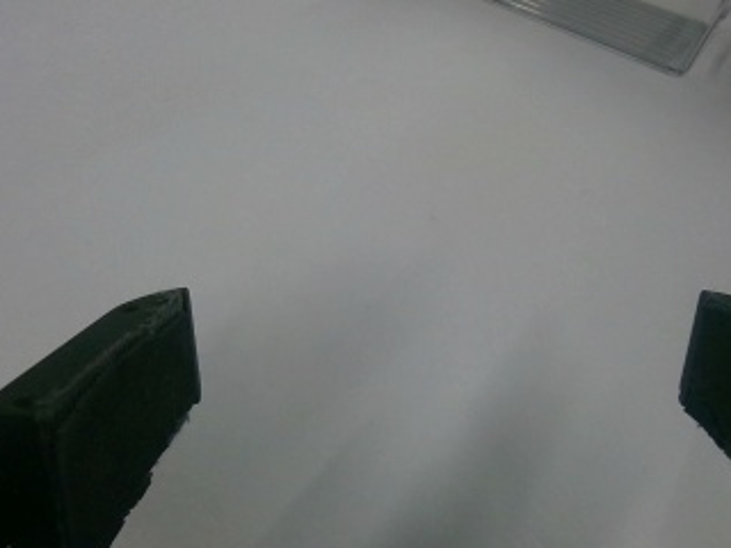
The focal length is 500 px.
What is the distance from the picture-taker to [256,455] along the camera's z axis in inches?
5.56

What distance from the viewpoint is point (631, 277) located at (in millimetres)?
190

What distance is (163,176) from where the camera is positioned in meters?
0.21

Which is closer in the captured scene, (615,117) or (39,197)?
(39,197)

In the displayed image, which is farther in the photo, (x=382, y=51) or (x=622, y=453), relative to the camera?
(x=382, y=51)

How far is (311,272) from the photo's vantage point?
0.597ft

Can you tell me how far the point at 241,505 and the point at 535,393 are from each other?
0.309 ft

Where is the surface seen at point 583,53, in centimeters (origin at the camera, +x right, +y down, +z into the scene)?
(13.7, -13.8, 30.1)

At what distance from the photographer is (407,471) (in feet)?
0.46

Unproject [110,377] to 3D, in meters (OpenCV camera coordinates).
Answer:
(-0.033, 0.013, 0.066)

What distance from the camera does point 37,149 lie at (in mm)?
214

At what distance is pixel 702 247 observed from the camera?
203 millimetres

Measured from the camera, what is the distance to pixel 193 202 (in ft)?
0.66

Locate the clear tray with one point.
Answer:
[645,30]

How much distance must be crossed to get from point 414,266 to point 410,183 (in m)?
0.05

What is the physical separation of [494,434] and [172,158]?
0.556ft

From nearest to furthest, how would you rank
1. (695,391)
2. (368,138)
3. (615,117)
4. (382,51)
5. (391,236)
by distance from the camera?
(695,391), (391,236), (368,138), (615,117), (382,51)

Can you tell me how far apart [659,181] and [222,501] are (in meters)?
0.23
